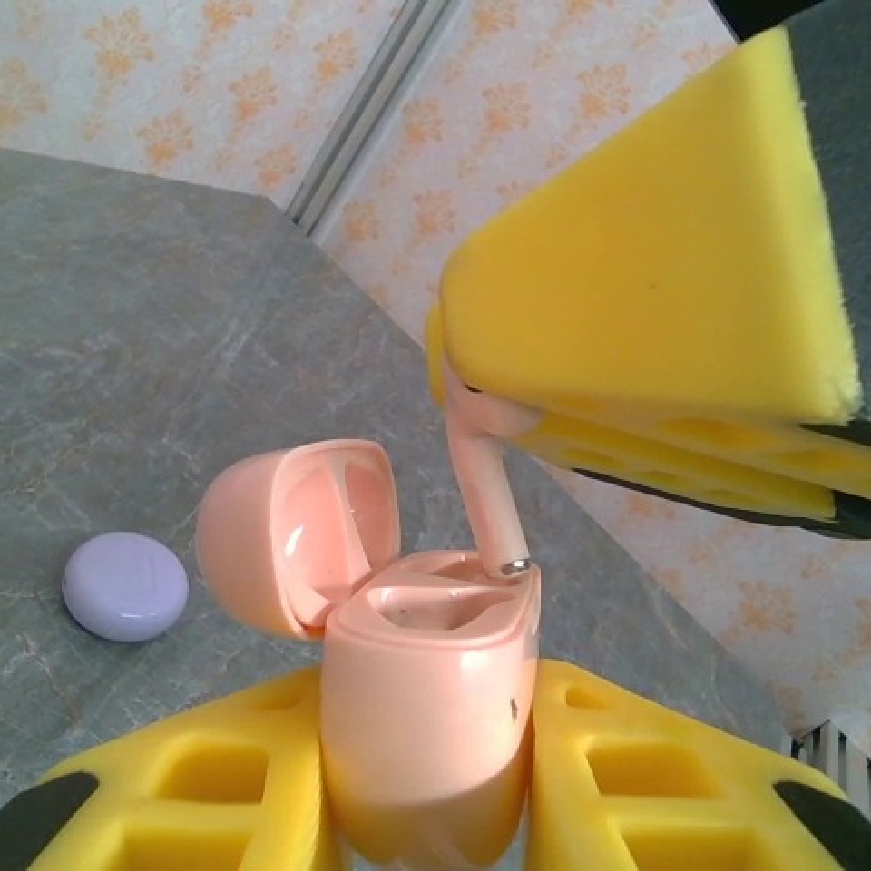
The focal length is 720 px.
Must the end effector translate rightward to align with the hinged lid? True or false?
False
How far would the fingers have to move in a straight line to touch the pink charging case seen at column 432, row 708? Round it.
3 centimetres
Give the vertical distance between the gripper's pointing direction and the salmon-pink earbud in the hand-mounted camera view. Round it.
3 centimetres up
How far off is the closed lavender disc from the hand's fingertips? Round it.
23 centimetres
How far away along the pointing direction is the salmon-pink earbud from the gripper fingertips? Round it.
1 centimetre
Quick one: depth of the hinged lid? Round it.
8 centimetres
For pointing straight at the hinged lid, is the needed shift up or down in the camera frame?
Up
